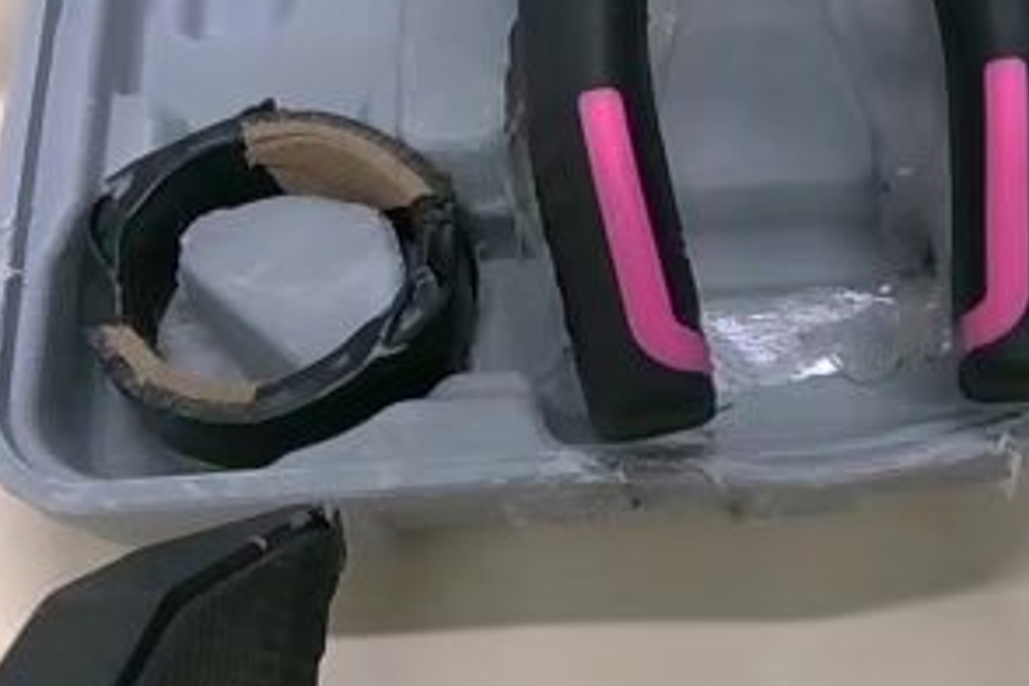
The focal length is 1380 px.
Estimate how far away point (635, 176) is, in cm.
12.6
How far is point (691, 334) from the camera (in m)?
0.128
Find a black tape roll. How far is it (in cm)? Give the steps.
Location: (264, 155)
Edges: (100, 352), (456, 205)
Apparent size = √((456 − 100)² + (352 − 205)²) = 385 px
True size ≈ 4.2 cm
Depth = focal length × true size ÷ apparent size = 1380 × 4.2 ÷ 385 = 15.1 cm
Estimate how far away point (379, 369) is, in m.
0.146
